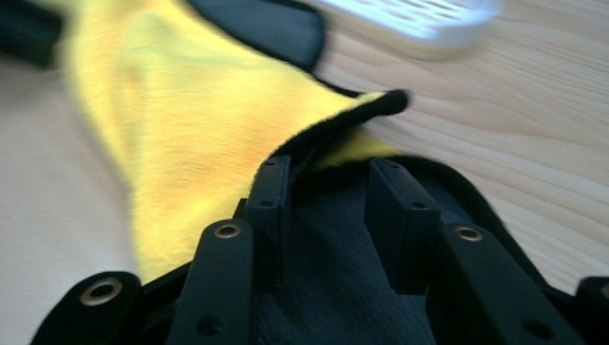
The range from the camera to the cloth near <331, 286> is 0.102 metres.
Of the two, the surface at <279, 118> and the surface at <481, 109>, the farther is the surface at <481, 109>.
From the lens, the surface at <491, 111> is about 0.173 metres away.
